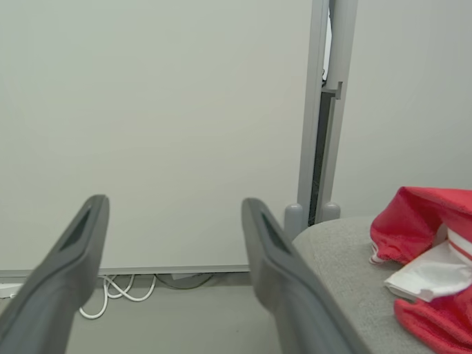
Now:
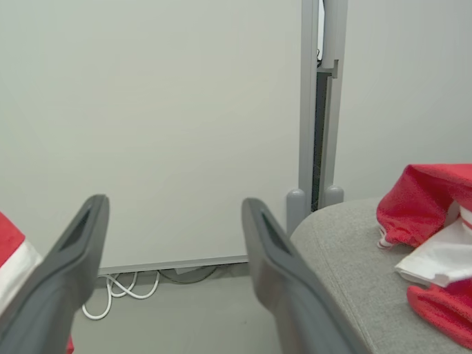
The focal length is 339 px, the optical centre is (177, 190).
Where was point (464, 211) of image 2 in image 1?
[450, 233]
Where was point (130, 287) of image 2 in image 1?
[126, 289]
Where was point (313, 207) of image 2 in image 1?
[310, 222]
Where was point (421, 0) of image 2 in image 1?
[425, 30]
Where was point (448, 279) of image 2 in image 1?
[433, 294]
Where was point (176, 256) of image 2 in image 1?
[174, 261]
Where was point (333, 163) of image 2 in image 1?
[332, 180]
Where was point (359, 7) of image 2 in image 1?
[365, 34]
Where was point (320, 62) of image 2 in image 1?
[325, 82]
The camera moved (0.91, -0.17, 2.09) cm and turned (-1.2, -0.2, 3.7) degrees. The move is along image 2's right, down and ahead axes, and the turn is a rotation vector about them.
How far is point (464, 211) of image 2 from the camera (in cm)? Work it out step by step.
Match in image 1: (450, 233)
Lens distortion: too large to triangulate
Depth by eye ≈ 26.3 cm
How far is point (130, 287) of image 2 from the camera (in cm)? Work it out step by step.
Match in image 1: (126, 289)
Lens distortion: small
With the camera's turn undone = (126, 289) rotated by (1.2, 0.2, -3.7) degrees = (134, 284)
Parallax in x = 134 - 130 = 4 px, too small to triangulate
Depth by eye ≈ 86.8 cm
